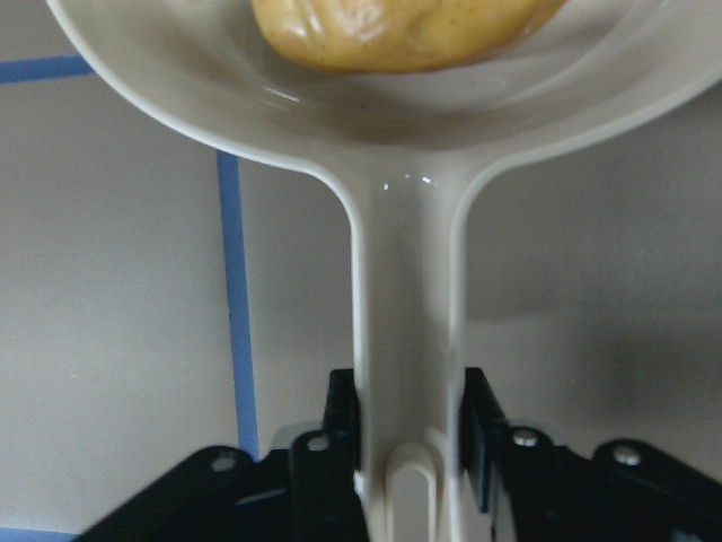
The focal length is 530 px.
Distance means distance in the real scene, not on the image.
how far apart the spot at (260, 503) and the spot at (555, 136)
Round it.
4 inches
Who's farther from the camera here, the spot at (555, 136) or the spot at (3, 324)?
The spot at (3, 324)
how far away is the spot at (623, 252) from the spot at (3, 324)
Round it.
12 inches
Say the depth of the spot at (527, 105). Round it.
7 inches
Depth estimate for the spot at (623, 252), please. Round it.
9 inches
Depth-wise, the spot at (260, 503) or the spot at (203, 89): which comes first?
The spot at (260, 503)
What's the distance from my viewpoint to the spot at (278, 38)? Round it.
6 inches
